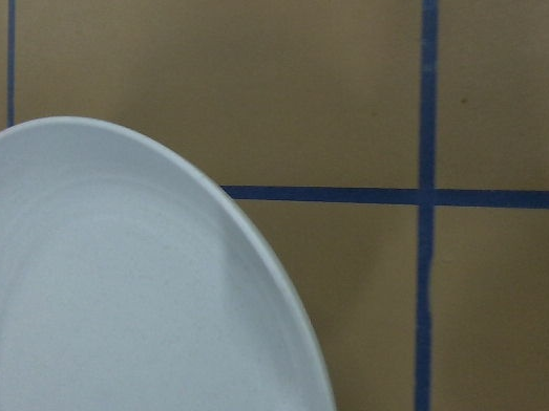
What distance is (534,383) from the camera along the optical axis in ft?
0.881

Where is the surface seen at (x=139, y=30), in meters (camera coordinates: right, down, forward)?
(-0.112, -0.145, 0.405)

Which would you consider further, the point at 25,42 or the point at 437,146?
the point at 25,42

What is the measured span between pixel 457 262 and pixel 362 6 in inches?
6.86

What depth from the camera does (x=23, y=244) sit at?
0.214m

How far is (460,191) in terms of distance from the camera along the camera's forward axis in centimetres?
28.5

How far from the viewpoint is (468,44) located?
0.282 meters

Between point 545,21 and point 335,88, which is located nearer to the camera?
point 545,21

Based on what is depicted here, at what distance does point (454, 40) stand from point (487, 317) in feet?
0.543

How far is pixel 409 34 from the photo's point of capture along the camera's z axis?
29.9 cm

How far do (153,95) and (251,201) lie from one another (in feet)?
0.413

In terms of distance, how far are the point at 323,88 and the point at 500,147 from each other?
0.119m

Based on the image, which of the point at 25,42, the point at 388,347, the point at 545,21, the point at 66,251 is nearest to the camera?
the point at 66,251

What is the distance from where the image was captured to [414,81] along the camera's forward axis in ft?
0.977

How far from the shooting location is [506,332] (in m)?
0.275

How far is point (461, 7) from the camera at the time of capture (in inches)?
11.18

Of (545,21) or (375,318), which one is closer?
(545,21)

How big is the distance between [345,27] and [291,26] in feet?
0.135

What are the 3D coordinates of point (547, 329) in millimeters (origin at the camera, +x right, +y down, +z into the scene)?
(152, 69, 265)

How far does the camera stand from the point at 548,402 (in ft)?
0.871

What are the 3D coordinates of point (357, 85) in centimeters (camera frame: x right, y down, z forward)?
(5.4, -7.9, 31.5)

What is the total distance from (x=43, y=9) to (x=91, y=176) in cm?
34.6

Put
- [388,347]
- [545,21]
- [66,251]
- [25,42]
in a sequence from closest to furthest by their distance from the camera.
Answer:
[66,251] → [545,21] → [388,347] → [25,42]
